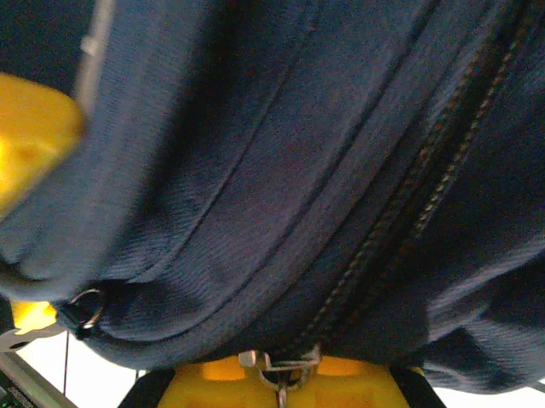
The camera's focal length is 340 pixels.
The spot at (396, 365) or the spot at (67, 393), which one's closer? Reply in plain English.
The spot at (396, 365) is in front.
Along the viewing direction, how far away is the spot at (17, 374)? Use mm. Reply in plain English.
The spot at (17, 374) sits about 377 millimetres away.
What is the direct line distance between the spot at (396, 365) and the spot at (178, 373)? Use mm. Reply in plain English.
Around 41 millimetres.
